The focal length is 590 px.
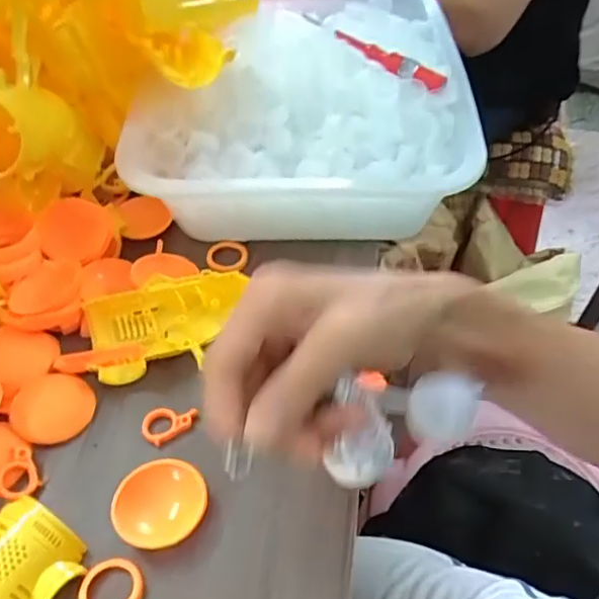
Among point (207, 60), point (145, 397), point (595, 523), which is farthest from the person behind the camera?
point (595, 523)

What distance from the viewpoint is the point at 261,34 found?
54.5 centimetres

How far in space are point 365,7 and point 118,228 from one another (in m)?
0.377

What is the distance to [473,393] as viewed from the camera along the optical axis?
0.258 m

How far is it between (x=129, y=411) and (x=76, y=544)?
9.9 centimetres

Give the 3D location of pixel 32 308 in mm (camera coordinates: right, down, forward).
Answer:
(-200, 7, 455)

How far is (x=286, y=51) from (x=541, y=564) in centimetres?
53.7

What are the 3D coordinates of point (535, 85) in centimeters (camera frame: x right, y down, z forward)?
(36.3, -32.9, 90.3)

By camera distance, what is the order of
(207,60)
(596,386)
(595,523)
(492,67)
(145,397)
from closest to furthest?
(596,386), (145,397), (207,60), (595,523), (492,67)

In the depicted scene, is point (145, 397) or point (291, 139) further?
point (291, 139)

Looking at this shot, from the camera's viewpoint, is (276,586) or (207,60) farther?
(207,60)

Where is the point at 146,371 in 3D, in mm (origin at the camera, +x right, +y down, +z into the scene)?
(-111, 52, 434)

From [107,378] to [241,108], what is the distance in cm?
25.7

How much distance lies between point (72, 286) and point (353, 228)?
230 mm

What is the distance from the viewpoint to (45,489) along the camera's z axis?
0.393 meters

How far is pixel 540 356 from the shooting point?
12.21 inches

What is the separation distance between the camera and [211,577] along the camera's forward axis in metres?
0.342

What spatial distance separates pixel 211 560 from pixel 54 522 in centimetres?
9.6

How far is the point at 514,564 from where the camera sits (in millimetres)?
560

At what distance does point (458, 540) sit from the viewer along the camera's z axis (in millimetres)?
571

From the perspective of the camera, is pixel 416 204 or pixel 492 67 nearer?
pixel 416 204

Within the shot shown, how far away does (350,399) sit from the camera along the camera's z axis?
264 mm

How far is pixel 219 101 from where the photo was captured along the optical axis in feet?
1.671
